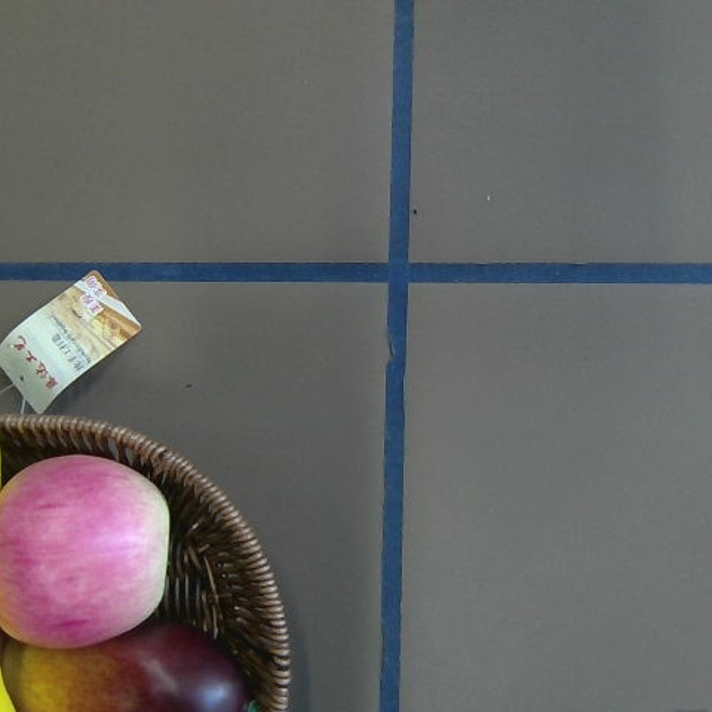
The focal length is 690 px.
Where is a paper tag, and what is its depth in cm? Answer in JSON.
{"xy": [85, 322], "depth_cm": 36.4}
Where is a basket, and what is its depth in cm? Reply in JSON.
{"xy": [220, 579], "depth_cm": 35.0}
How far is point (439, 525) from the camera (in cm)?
35.2
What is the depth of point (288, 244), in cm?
36.0
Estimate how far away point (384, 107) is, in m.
0.36
